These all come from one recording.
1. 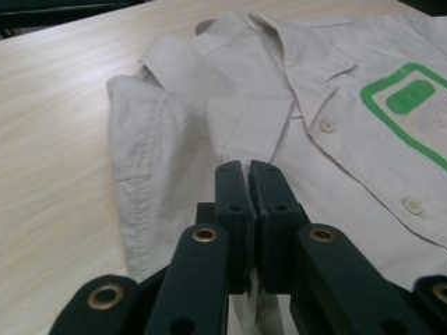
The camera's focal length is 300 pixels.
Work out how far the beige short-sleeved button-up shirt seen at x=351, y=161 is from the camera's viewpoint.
205 mm
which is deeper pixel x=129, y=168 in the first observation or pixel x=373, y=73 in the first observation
pixel x=373, y=73 in the first observation
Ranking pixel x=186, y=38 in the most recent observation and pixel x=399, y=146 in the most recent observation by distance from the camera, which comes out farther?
pixel x=186, y=38 in the most recent observation
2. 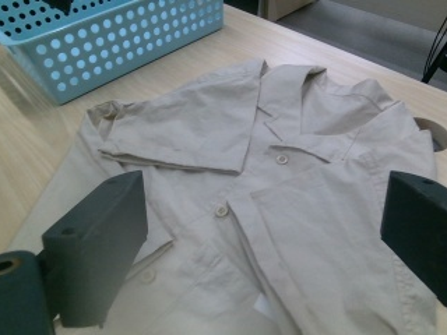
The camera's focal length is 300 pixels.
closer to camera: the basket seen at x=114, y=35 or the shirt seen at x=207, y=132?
the shirt
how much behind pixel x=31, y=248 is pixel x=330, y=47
164 mm
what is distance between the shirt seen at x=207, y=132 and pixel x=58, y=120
176 mm
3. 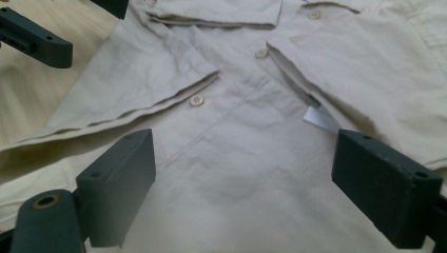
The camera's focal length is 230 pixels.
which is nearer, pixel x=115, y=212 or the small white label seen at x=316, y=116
pixel x=115, y=212
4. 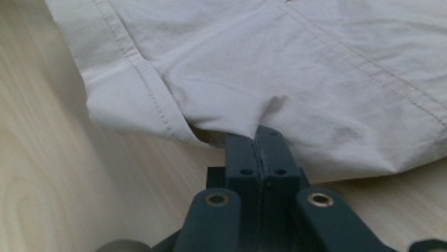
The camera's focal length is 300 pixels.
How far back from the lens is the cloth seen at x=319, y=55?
177 mm
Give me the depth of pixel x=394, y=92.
155 mm
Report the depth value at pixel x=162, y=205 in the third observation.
131 mm
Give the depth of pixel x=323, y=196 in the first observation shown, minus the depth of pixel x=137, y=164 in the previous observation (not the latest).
109 mm
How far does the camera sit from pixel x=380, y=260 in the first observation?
167 mm
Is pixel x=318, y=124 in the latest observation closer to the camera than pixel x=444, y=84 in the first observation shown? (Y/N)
Y
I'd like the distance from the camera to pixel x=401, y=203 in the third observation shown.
63 mm
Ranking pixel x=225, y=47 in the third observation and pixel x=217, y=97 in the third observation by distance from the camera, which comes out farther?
pixel x=225, y=47 in the third observation
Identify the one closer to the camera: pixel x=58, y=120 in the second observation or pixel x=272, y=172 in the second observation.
pixel x=272, y=172 in the second observation
